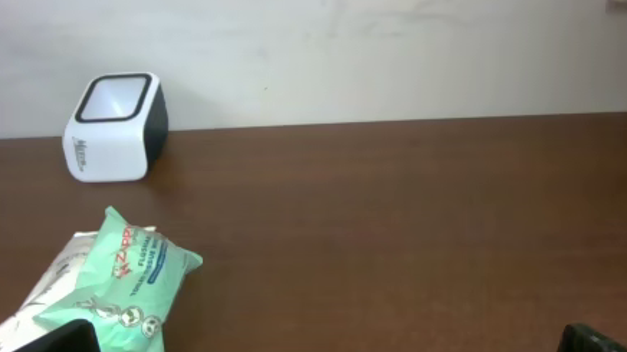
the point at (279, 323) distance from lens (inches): 12.9
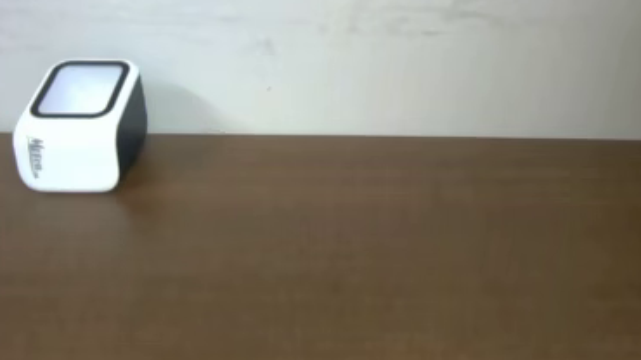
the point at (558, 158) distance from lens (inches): 22.7
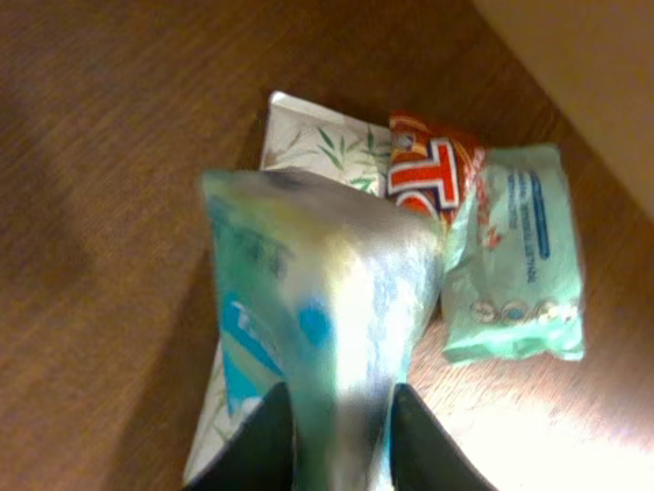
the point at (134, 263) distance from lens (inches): 8.2
